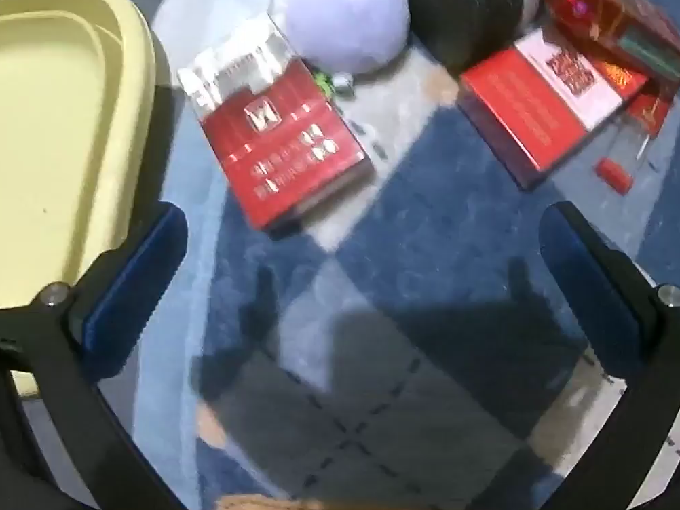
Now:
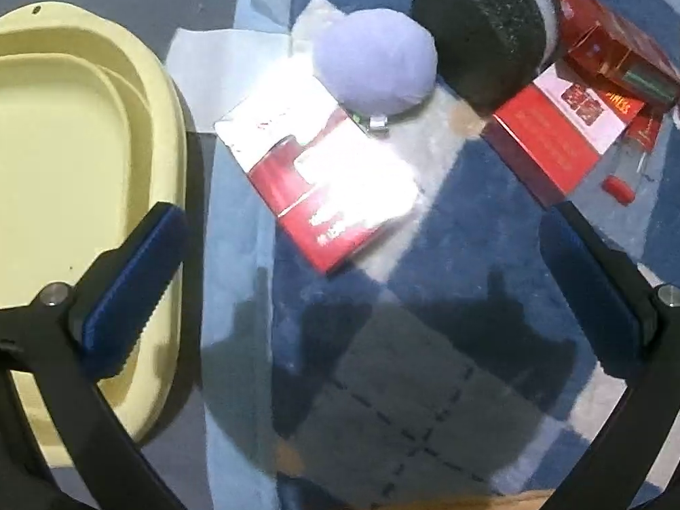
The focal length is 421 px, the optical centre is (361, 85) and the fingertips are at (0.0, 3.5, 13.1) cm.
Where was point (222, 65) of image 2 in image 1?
[204, 25]
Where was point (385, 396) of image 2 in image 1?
[318, 377]
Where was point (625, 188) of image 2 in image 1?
[622, 175]
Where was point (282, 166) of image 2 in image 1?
[234, 116]
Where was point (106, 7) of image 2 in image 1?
out of view
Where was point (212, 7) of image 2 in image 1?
out of view
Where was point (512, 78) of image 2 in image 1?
[481, 34]
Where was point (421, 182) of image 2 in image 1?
[384, 147]
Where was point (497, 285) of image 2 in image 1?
[458, 270]
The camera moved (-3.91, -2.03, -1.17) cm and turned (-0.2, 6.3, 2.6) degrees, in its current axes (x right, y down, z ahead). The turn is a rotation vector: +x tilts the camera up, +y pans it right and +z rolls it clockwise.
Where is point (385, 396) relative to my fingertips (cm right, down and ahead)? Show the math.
Same point in image 1: (318, 377)
Lens distortion: too large to triangulate
Estimated depth: about 15.3 cm
Right of the camera: about 1.1 cm
Down from the camera: about 14.2 cm
From the fingertips = (right, down, depth) - fingertips = (1.1, 14.2, 15.3) - (0.0, 3.5, 13.1) = (1.1, 10.7, 2.2) cm
Would the fingertips close on that exact spot? no
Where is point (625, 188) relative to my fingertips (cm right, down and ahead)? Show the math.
Same point in image 1: (622, 175)
Lens distortion: too large to triangulate
Estimated depth: about 19.0 cm
Right of the camera: about 14.3 cm
Down from the camera: about 5.6 cm
From the fingertips = (right, down, depth) - fingertips = (14.3, 5.6, 19.0) - (0.0, 3.5, 13.1) = (14.3, 2.1, 5.9) cm
Would the fingertips close on that exact spot? no
